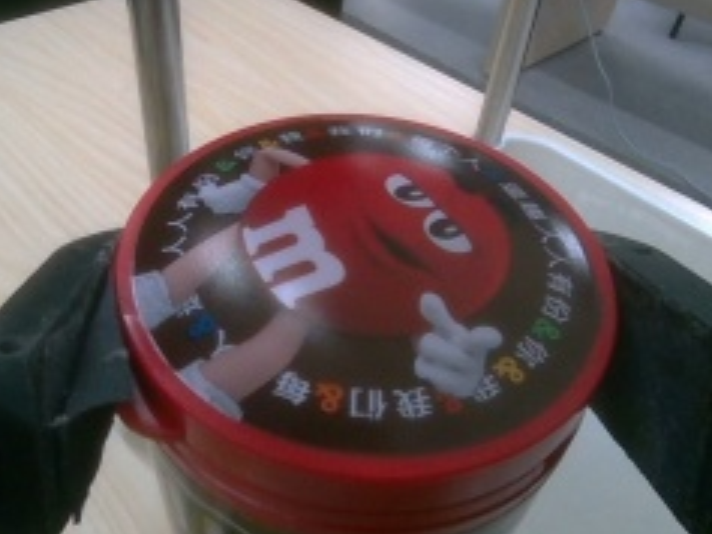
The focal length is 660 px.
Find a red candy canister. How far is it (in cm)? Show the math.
Pixel: (365, 277)
Opposite edges: (133, 351), (608, 351)
Size in pixels = 608 - 133 = 475 px
Physical size ≈ 5.3 cm
Distance = focal length · physical size / size in pixels = 660 · 5.3 / 475 = 7.4 cm
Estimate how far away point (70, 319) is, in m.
0.072
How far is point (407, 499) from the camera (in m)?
0.063
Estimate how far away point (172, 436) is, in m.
0.070
